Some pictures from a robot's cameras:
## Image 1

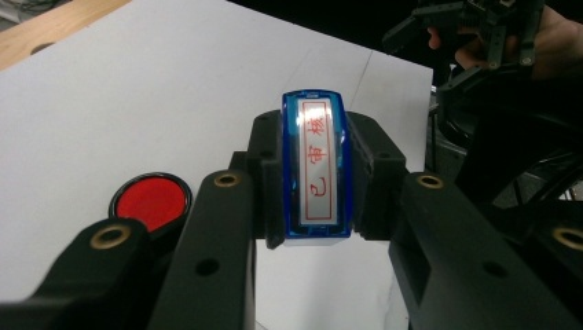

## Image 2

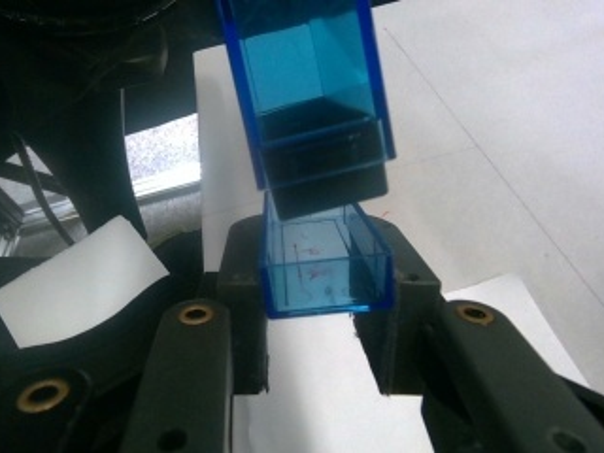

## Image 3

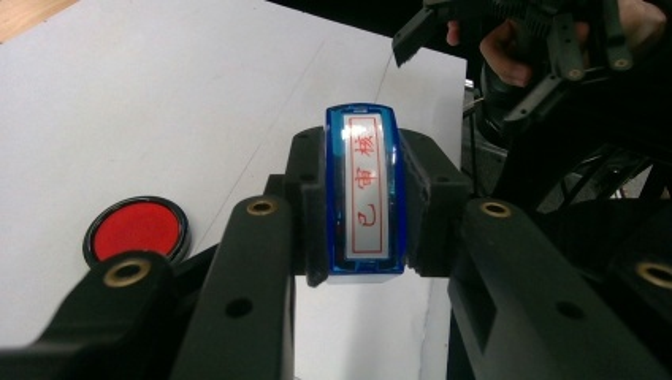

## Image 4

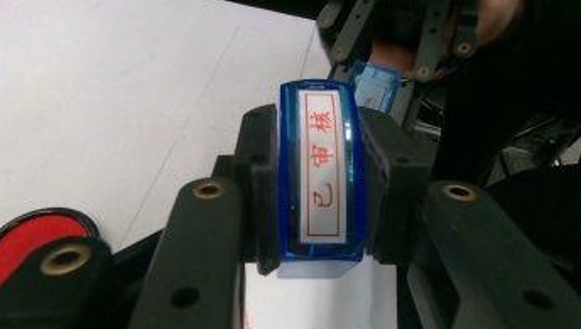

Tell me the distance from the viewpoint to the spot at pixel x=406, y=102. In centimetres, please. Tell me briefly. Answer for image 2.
Somewhere near 32.9 centimeters.

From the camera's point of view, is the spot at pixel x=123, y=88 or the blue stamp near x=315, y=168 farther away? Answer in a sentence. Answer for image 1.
The spot at pixel x=123, y=88 is farther.

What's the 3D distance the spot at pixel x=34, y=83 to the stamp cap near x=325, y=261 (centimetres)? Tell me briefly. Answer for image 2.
Just about 29.7 centimeters.

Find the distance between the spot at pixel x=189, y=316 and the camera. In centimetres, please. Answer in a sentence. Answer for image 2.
It's 7.3 centimeters away.

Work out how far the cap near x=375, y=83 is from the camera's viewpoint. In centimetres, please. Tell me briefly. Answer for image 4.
About 16.7 centimeters.

